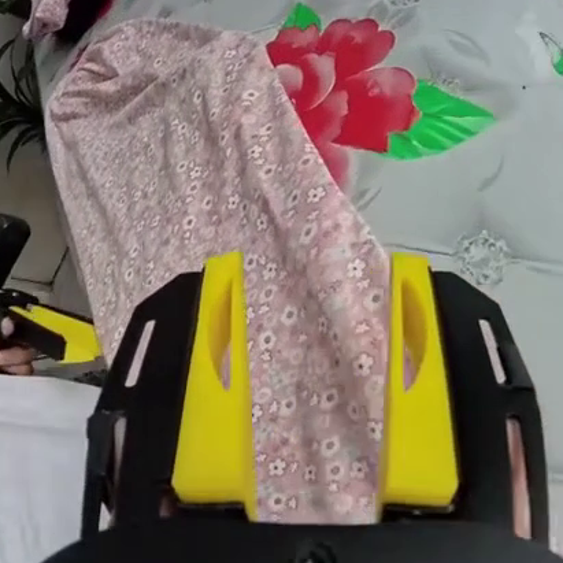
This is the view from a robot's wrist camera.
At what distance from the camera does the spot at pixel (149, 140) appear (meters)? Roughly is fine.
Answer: 0.35 meters.
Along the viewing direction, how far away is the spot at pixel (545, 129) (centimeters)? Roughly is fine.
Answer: It's 16 centimeters away.
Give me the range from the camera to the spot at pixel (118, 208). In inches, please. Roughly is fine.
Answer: Estimated at 14 inches.
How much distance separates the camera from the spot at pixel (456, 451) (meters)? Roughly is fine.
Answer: That's 0.06 meters.
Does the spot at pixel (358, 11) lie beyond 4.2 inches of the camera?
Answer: yes
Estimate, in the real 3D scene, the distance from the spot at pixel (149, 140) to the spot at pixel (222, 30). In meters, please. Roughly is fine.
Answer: I'd say 0.13 meters.
